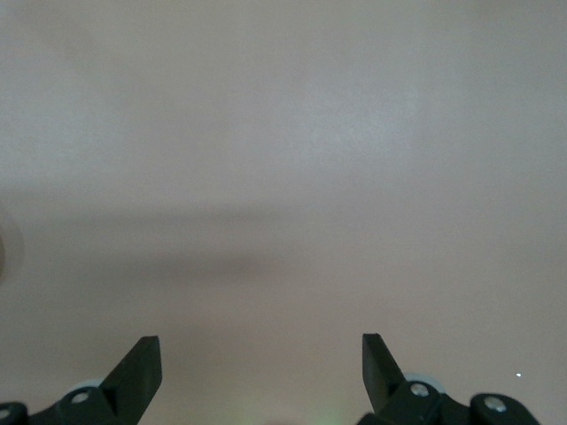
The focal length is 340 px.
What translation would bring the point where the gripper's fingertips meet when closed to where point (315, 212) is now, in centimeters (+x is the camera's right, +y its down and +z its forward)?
(6.6, -6.2, 46.6)

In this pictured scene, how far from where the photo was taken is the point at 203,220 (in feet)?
2.08

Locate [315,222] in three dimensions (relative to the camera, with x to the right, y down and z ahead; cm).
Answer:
(5.5, 1.6, 63.2)

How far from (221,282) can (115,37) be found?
47.2 cm

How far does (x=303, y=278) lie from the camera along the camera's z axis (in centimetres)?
64.9

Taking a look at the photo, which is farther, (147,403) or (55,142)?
(55,142)

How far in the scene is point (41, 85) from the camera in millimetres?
602

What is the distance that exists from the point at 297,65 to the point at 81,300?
1.972 feet

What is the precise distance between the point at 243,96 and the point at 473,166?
1.411 ft

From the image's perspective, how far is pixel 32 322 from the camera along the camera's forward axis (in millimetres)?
670

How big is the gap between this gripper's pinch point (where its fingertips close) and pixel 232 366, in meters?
0.58

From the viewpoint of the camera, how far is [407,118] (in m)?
0.60

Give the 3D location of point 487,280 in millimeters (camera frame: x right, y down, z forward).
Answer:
(383, 126, 644)

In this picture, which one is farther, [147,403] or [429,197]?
[429,197]

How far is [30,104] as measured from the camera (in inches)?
23.90

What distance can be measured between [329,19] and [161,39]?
0.949ft

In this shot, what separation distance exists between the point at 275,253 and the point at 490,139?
17.16 inches

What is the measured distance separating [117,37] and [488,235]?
0.75m

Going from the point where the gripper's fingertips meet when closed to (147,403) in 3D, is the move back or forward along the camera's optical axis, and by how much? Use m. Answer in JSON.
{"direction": "back", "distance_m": 0.027}

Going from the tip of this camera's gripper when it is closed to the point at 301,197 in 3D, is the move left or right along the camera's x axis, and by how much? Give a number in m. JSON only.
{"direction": "right", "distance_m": 0.040}

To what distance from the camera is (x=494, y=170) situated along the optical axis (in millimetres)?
613

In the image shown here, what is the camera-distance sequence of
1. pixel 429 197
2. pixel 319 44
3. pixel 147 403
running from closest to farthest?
pixel 147 403 → pixel 319 44 → pixel 429 197

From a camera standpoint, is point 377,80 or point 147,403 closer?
point 147,403

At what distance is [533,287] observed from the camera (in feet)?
2.12

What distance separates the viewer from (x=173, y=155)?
0.62 m

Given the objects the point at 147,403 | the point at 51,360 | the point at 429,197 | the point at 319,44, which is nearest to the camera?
the point at 147,403

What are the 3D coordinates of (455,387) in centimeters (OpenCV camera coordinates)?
(34.0, 34.7, 67.8)
